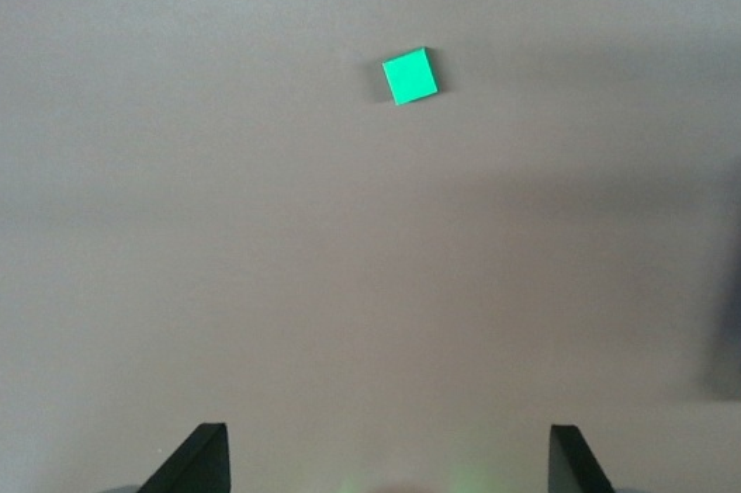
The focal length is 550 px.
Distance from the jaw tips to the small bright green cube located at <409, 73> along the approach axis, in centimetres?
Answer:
approximately 28.2 cm
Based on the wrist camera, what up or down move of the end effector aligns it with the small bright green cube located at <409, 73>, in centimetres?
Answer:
up: 18.1 cm
